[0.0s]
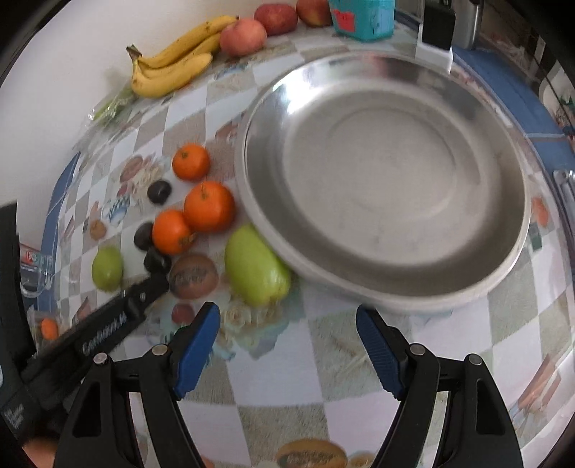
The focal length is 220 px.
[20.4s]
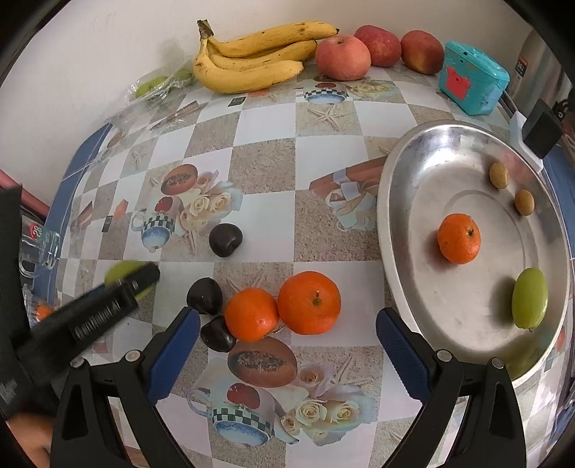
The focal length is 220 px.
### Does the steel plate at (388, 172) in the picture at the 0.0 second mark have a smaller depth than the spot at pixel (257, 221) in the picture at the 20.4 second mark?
Yes.

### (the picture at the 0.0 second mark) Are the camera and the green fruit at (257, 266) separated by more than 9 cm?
Yes.

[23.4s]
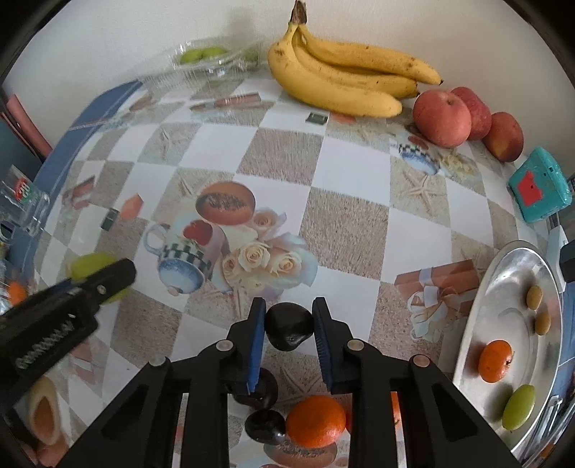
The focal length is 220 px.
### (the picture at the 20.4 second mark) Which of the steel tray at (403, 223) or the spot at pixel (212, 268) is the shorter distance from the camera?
The steel tray at (403, 223).

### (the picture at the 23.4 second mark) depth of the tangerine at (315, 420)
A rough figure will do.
9 cm.

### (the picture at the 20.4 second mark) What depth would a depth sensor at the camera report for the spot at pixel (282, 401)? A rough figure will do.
13 cm.

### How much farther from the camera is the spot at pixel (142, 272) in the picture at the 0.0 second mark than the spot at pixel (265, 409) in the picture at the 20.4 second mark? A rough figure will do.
6 cm.

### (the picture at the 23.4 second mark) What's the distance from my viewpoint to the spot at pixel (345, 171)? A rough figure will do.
18 cm.

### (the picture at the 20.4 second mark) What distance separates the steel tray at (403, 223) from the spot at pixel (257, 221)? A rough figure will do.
12 cm.

